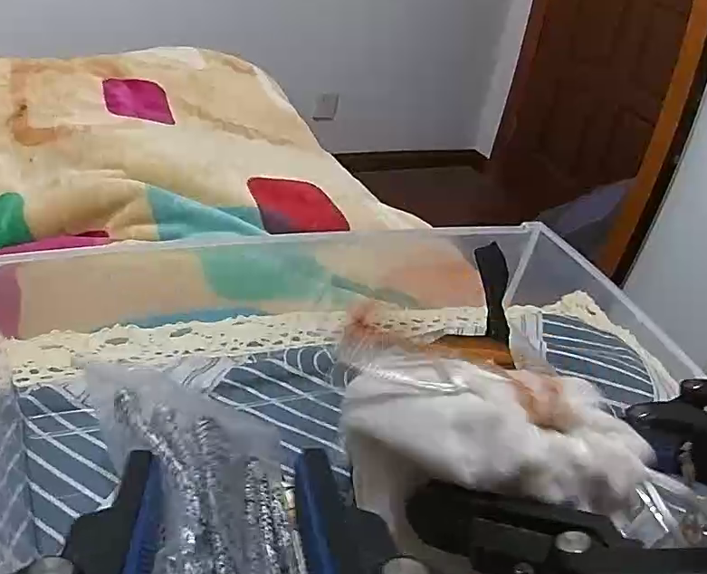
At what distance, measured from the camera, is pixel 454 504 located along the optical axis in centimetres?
11.9

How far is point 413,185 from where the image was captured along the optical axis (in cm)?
208.1

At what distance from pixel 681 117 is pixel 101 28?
1404mm

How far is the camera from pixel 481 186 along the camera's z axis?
2.27 meters

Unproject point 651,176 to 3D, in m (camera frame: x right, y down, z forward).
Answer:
(0.716, -0.265, 1.167)

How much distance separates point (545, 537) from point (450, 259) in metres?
0.15

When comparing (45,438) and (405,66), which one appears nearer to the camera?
(45,438)

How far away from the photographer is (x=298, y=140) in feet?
2.37

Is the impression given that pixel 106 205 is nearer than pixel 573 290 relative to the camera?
No

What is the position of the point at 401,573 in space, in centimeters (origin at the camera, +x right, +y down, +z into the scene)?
(0.9, 4.3, 7.7)

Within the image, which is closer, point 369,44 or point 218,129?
point 218,129

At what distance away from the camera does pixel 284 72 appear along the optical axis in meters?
1.63

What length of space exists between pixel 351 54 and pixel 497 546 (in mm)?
1824

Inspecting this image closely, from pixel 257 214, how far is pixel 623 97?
5.748 ft

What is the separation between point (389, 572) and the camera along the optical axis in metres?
0.08

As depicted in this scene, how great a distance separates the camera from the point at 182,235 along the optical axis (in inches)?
16.78

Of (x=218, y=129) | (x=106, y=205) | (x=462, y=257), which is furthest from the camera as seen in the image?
(x=218, y=129)

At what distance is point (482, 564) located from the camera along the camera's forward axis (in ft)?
0.36

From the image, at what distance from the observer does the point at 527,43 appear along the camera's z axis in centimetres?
205.6

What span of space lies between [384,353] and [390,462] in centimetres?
2.7

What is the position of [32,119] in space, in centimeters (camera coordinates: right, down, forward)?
(-33.8, -19.2, 51.3)

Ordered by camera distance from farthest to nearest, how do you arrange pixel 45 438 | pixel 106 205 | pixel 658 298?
pixel 658 298, pixel 106 205, pixel 45 438

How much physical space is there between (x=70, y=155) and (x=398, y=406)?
485mm
